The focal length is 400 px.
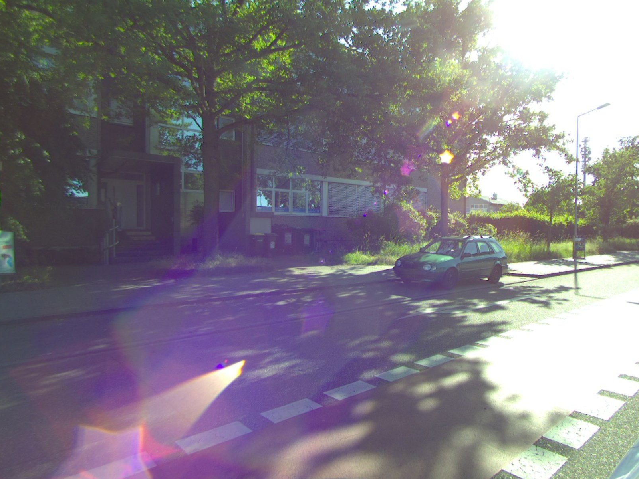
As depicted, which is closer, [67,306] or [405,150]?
[67,306]

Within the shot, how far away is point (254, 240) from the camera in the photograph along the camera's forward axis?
17560mm

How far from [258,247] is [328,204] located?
871 centimetres

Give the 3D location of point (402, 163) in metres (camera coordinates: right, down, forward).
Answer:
(2.51, -2.22, 11.81)

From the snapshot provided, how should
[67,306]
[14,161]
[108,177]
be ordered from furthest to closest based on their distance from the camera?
[108,177]
[14,161]
[67,306]

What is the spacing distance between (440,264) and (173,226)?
1050cm

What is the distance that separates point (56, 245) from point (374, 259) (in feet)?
42.4

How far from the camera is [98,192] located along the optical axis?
1739cm

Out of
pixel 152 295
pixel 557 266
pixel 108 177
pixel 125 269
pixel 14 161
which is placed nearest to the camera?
pixel 152 295

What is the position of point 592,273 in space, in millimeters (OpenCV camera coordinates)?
(10255, 1219, 14367)

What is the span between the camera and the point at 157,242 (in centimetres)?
1651

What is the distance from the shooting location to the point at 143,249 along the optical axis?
15717 millimetres

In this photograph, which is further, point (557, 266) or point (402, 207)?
point (402, 207)

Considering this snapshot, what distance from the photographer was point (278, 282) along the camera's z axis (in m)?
10.4

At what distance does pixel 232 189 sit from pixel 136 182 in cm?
473

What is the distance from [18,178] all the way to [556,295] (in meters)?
13.7

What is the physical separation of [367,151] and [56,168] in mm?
9440

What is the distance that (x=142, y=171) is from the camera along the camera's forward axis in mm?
18970

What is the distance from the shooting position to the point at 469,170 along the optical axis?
1980cm

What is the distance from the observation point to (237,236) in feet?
60.2

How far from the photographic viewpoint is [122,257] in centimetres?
1485

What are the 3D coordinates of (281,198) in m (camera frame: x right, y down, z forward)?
(-2.71, -2.85, 28.74)

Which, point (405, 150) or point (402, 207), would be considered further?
point (402, 207)
